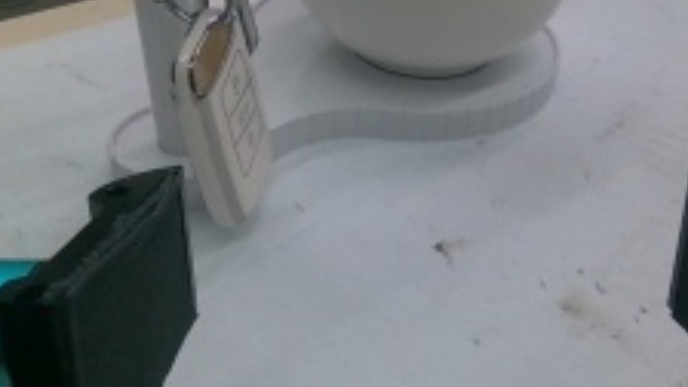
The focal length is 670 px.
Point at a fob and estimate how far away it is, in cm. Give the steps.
Position in the image: (219, 99)
Edge pixels: (196, 15), (245, 218)
Apparent size = sqrt((245 - 196)**2 + (218 - 15)**2) = 209 px
Physical size ~ 6.9 cm
Depth = focal length * physical size / apparent size = 670 * 6.9 / 209 = 22.1 cm
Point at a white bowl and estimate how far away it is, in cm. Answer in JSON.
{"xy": [425, 23], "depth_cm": 27.8}
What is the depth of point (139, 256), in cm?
8.6
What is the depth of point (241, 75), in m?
0.223
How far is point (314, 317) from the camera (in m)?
0.221
